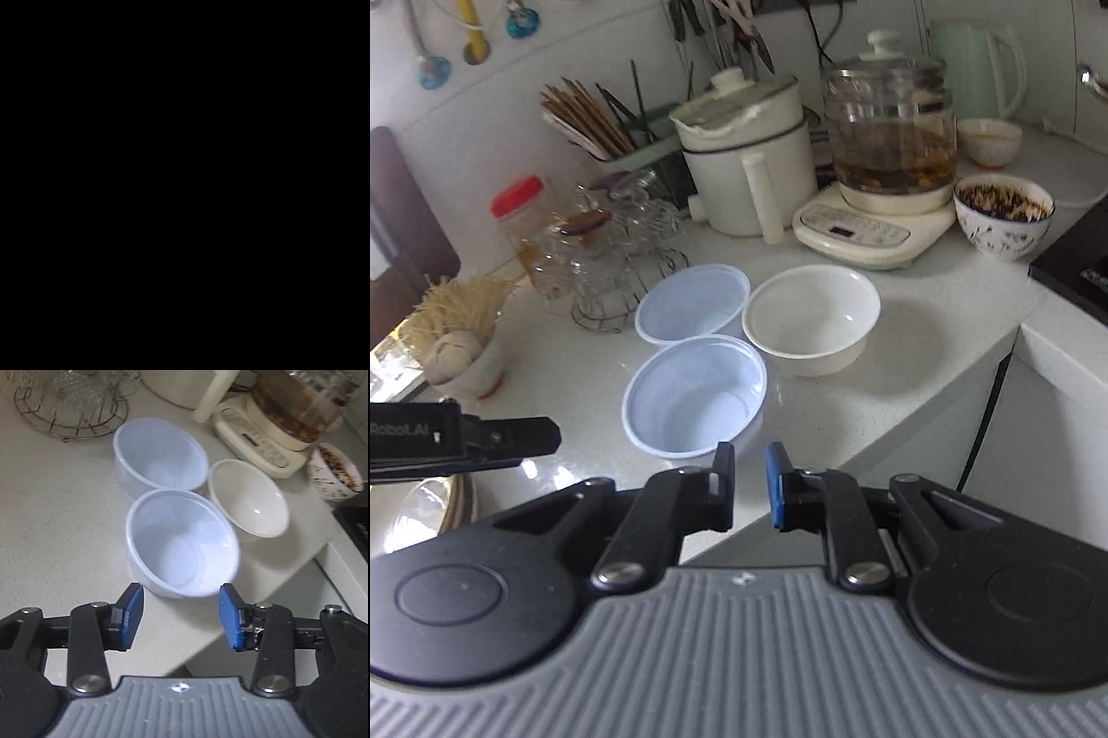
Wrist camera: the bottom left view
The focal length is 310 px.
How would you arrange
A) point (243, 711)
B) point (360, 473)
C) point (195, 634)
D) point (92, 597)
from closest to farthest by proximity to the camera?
point (243, 711) → point (92, 597) → point (195, 634) → point (360, 473)

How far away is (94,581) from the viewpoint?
29.4 cm

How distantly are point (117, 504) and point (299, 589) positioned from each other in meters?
0.413

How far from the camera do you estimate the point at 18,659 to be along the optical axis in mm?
66

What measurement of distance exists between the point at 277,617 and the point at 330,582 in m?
0.501

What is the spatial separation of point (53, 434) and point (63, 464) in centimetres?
5.1

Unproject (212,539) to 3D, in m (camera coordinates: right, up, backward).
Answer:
(0.032, 0.016, -0.345)

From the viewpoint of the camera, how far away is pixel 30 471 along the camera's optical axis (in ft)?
1.034

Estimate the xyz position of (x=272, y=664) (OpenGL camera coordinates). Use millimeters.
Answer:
(21, -27, -70)

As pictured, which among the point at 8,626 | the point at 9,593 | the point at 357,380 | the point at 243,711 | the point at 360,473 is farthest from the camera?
the point at 360,473

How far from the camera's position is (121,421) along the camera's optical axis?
0.414 meters

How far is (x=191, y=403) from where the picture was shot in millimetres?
486

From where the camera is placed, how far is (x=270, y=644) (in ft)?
0.266

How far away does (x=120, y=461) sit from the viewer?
0.320 meters

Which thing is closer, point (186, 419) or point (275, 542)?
point (275, 542)

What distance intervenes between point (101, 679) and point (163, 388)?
50.5cm

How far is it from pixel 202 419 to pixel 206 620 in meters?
0.308

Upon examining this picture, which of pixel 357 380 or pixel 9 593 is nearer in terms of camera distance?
pixel 9 593

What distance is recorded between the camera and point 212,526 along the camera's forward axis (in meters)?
0.344

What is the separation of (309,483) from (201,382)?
282mm

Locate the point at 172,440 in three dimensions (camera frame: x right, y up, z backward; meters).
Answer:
(-0.015, 0.146, -0.387)

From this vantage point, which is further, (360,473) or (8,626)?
(360,473)

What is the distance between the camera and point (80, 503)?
32.8 cm
